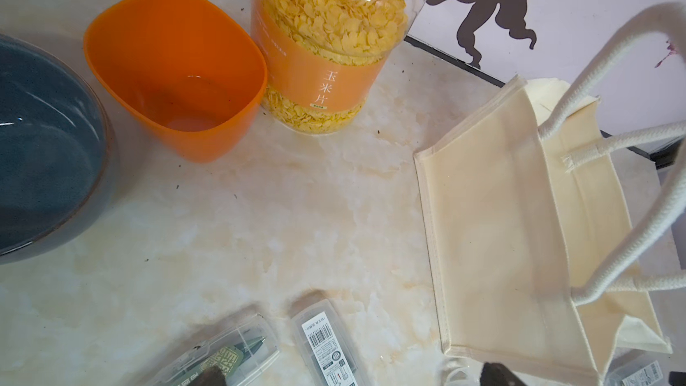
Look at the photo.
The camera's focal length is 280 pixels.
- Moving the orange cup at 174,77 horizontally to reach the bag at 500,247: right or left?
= right
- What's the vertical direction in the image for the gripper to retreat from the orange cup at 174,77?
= down
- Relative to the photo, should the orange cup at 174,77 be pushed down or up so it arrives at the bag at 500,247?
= down
